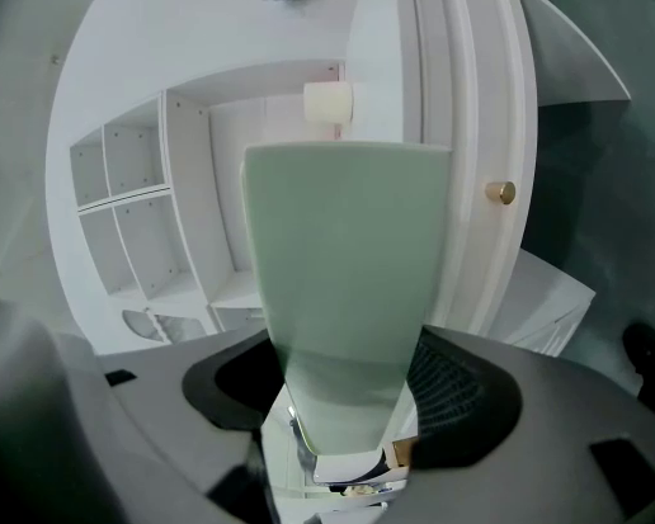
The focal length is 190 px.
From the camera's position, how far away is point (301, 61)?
1.048 ft

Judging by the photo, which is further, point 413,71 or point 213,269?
point 213,269

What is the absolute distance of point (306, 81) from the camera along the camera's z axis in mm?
431

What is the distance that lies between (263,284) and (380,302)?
1.58 inches

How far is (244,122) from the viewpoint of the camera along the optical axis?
56.4cm

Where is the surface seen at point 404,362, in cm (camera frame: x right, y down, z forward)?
(3.3, 4.6, 7.8)

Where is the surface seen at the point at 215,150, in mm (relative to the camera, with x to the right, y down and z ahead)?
(-440, -406, 610)

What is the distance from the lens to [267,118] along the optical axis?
559 mm

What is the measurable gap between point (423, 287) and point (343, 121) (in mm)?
389

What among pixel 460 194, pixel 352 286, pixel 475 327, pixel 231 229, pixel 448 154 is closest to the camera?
pixel 448 154

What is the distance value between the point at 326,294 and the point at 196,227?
2.222 ft

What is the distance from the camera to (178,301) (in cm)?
64.6

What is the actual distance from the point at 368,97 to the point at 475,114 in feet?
0.43

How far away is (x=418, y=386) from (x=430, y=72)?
0.19 m

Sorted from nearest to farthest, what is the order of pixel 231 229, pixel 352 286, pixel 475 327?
pixel 352 286
pixel 475 327
pixel 231 229

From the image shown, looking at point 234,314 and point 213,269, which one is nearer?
point 213,269

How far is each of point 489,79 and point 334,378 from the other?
0.24m

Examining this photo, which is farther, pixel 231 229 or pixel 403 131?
pixel 231 229

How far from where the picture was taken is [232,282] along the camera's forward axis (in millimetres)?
754

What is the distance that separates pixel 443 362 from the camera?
0.06 meters

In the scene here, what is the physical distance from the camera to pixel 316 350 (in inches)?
3.11

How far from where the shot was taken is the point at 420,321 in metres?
0.07

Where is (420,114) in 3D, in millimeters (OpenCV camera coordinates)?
(64, -103, 101)
